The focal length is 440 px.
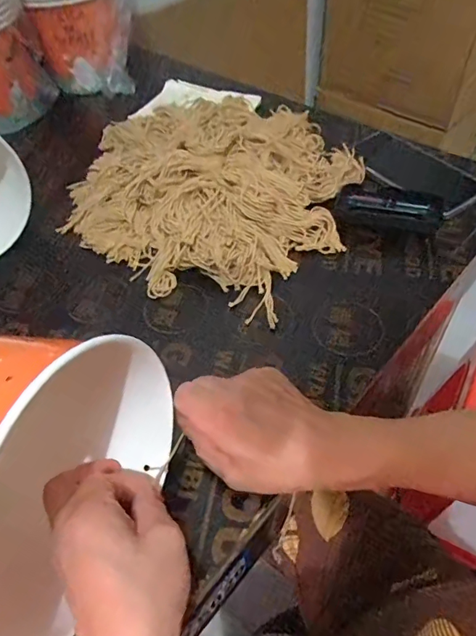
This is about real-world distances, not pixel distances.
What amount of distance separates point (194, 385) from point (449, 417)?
0.19 m

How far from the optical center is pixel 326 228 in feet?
1.55

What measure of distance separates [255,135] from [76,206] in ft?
0.76

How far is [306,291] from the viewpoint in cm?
43.8

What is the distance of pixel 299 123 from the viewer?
549 mm

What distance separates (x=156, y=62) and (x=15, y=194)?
0.43 metres

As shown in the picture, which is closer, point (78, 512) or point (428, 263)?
point (78, 512)

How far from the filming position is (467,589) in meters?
0.41

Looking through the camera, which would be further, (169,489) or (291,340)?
(291,340)

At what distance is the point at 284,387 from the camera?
317 mm

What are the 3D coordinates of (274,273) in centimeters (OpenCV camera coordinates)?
(3.7, -4.4, 44.4)

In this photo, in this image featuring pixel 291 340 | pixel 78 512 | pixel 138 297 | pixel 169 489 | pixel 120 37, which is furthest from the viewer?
pixel 120 37

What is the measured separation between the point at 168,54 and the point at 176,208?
0.43 m

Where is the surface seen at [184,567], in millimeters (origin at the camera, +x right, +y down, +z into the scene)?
(-29, 133, 236)

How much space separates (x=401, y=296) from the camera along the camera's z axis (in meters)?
0.43

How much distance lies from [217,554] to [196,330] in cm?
19.2

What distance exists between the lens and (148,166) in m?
0.51

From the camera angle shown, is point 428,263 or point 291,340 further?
point 428,263

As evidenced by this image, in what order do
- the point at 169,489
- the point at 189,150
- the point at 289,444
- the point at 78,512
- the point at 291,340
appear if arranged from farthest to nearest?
the point at 189,150
the point at 291,340
the point at 169,489
the point at 289,444
the point at 78,512

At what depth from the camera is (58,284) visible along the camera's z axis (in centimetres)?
45.7

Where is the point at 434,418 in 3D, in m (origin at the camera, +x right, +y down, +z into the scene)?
(0.145, 0.075, 0.327)

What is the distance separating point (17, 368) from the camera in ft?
0.70

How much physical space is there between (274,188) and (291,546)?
0.42 meters
